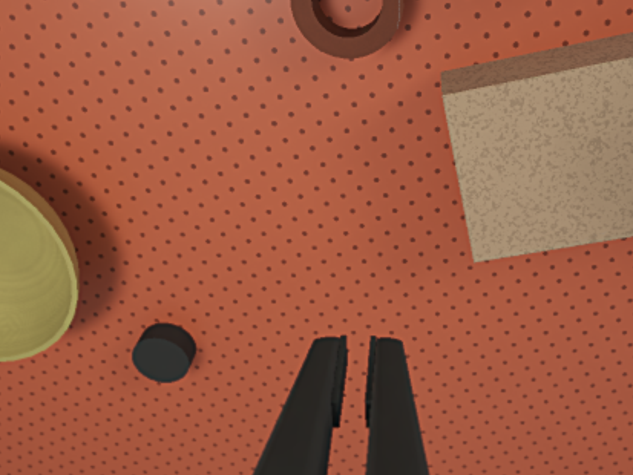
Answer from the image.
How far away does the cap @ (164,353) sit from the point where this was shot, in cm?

About 42.7 cm.

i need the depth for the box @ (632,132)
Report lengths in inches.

Somewhere near 11.5 in.

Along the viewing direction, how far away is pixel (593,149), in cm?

Maybe 29.9 cm.

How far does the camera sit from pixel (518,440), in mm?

Maybe 448 mm.

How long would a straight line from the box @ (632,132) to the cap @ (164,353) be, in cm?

The distance is about 29.6 cm.

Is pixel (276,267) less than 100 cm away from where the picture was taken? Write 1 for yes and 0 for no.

1

